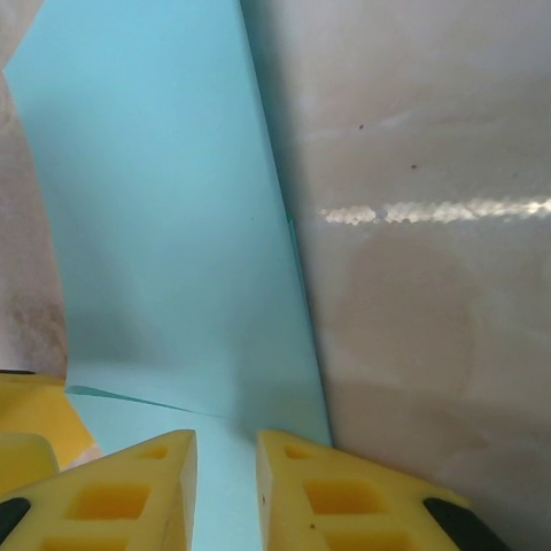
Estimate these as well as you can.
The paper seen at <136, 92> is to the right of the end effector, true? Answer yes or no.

no

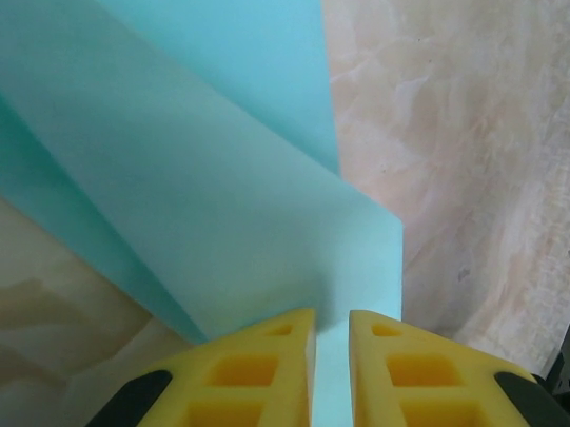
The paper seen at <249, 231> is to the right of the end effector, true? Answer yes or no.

no

